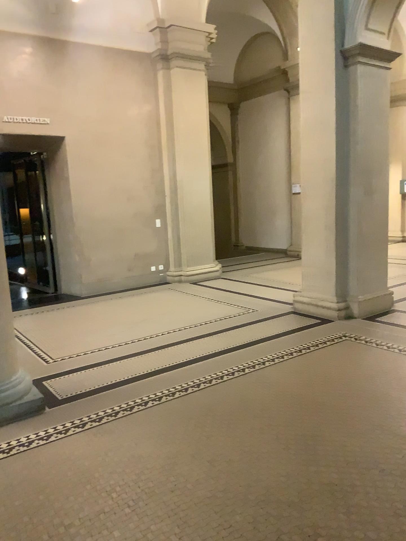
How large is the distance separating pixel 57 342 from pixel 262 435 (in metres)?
2.76

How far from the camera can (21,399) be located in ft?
11.1

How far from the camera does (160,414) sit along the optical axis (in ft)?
10.8

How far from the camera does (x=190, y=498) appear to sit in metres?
2.34

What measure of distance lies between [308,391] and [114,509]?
1816 mm

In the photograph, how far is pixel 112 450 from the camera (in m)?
2.83

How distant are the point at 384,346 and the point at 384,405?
1.24 metres

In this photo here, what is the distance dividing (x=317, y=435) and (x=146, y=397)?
137cm

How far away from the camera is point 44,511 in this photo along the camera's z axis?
231 centimetres

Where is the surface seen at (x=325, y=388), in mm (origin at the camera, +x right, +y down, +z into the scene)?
(979, 986, 3570)

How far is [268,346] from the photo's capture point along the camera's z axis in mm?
4574

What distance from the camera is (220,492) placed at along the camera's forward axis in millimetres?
2377

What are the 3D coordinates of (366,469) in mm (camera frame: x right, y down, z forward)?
(910, 1139, 2504)

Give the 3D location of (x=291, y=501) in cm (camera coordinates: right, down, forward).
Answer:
(46, 120, 229)

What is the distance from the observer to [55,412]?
3.40 m

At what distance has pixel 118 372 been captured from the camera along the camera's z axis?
414 cm
